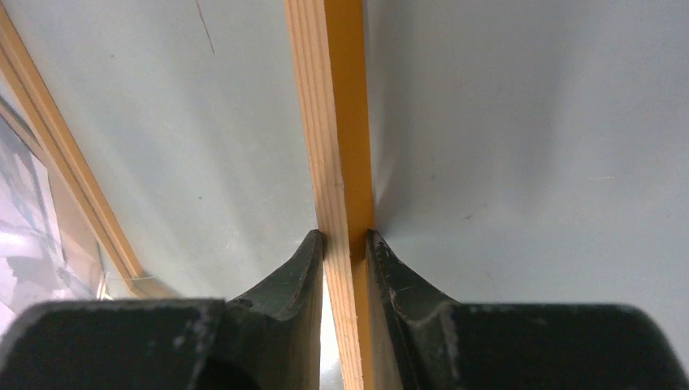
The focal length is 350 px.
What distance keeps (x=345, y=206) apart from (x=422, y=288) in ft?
0.15

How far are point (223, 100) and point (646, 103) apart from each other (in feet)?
0.51

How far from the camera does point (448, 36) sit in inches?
3.78

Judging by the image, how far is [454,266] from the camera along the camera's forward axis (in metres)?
0.14

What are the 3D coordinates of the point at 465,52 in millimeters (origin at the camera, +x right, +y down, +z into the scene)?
(33, -40, 95)

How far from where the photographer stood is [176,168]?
22.7 cm

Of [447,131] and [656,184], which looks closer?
[656,184]

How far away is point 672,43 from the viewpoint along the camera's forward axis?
72mm

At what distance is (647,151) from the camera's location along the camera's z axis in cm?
8.3

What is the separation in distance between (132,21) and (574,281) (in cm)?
22.5

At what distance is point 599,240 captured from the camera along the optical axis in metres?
0.10

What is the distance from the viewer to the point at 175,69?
17.5 centimetres

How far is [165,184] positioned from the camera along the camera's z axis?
249 mm

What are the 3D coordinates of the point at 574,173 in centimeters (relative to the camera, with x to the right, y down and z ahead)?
(6.2, -0.6, 9.5)

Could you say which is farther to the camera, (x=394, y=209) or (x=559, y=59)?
(x=394, y=209)

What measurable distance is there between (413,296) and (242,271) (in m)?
0.19

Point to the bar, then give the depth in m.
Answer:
[337,121], 0.108 m

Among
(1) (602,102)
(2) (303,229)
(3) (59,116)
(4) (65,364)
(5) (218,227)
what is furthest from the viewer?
(3) (59,116)
